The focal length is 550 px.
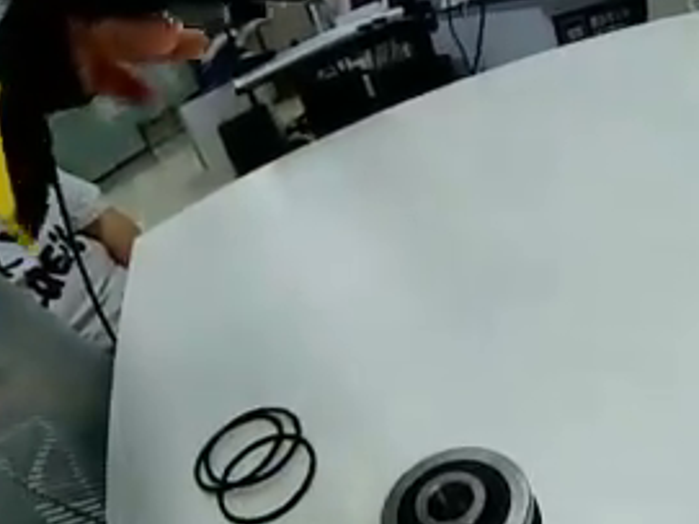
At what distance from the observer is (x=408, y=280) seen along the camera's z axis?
0.920 ft

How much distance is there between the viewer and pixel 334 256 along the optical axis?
34.3cm

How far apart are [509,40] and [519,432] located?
225.1cm

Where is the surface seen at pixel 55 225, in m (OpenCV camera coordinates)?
(-0.532, -0.077, 0.882)

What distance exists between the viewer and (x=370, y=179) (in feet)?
1.48

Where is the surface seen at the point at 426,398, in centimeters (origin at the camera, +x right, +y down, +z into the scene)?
(2.8, 5.1, 19.8)

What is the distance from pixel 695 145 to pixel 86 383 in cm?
42.6

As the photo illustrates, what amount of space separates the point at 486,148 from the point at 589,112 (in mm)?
99

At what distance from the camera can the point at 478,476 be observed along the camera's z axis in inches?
5.27

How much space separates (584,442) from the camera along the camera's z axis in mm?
150

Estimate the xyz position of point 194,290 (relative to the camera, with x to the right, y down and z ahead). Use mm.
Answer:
(-115, 19, 392)

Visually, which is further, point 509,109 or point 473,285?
point 509,109

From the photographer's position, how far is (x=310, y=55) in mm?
747

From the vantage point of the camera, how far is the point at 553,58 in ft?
2.18

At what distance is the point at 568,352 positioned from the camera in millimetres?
188

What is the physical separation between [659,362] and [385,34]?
733 mm

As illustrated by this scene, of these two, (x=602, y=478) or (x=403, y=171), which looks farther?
(x=403, y=171)

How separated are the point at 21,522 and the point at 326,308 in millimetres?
193

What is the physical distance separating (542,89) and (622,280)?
1.255 feet

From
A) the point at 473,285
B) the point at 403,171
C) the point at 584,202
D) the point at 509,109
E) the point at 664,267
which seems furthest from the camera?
the point at 509,109

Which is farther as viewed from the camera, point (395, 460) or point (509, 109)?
point (509, 109)

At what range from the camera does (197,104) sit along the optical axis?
12.529 ft

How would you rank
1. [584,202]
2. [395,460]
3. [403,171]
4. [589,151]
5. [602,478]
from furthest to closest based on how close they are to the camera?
[403,171] > [589,151] > [584,202] > [395,460] > [602,478]
